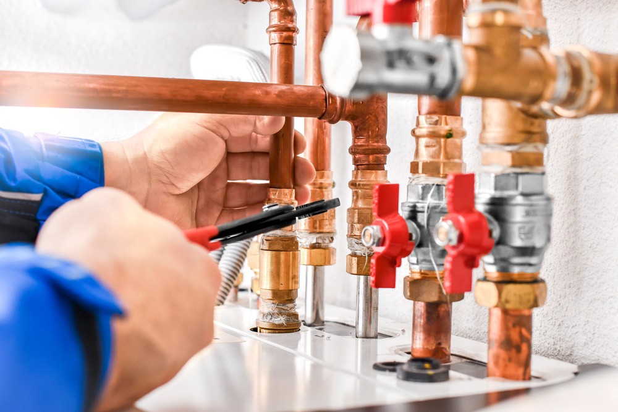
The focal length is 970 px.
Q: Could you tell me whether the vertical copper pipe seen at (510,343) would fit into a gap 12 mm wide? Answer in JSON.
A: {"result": false}
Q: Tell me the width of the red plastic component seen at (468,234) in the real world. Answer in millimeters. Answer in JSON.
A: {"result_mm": 22}
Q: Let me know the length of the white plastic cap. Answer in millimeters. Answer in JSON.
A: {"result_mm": 30}
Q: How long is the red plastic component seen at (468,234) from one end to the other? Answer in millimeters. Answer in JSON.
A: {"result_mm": 58}
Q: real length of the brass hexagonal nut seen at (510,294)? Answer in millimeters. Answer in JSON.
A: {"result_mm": 36}
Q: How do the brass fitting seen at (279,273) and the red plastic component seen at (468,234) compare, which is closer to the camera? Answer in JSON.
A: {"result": "red plastic component"}
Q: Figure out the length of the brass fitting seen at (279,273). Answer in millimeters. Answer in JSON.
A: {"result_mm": 94}
